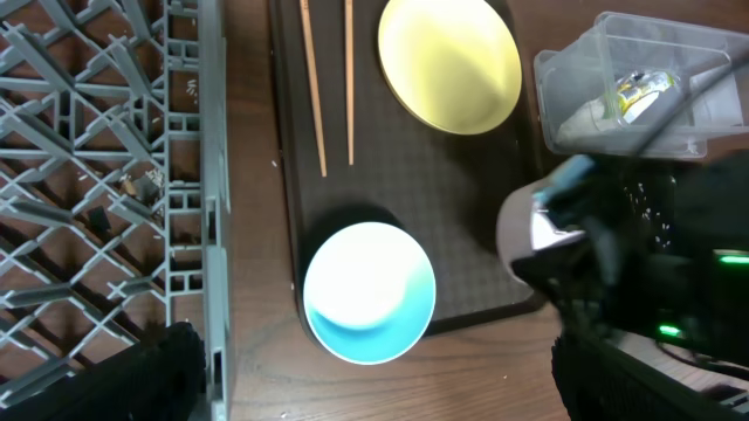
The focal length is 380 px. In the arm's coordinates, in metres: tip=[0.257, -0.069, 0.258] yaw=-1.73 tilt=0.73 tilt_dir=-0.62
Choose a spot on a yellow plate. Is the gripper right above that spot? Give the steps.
Yellow plate: pixel (448, 50)
Where the gripper would land: (266, 298)
Error right in the image ≈ 0.187 m
Error up in the image ≈ 0.282 m
Image right, in the arm's axes = (cos(yaw), sin(yaw)) = (cos(-1.73), sin(-1.73)) = (-0.159, -0.987)
Image up, in the arm's axes = (-sin(yaw), cos(yaw)) = (0.987, -0.159)
Move = error right × image right + error up × image up = 0.187 × (-0.159, -0.987) + 0.282 × (0.987, -0.159) = (0.249, -0.229) m
Target = tip + move = (0.257, -0.069) + (0.249, -0.229) = (0.506, -0.298) m
Length of the move = √(0.249² + (-0.229)²) = 0.338 m
Lined up (within 0.02 m)? 0.338 ≥ 0.02, so no
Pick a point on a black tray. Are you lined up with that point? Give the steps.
Black tray: pixel (430, 180)
Where the gripper would land: (266, 298)
Error right in the image ≈ 0.163 m
Error up in the image ≈ 0.124 m
Image right, in the arm's axes = (cos(yaw), sin(yaw)) = (cos(-1.73), sin(-1.73)) = (-0.159, -0.987)
Image up, in the arm's axes = (-sin(yaw), cos(yaw)) = (0.987, -0.159)
Move = error right × image right + error up × image up = 0.163 × (-0.159, -0.987) + 0.124 × (0.987, -0.159) = (0.096, -0.181) m
Target = tip + move = (0.257, -0.069) + (0.096, -0.181) = (0.353, -0.250) m
Length of the move = √(0.096² + (-0.181)²) = 0.205 m
Lined up (within 0.02 m)? 0.205 ≥ 0.02, so no
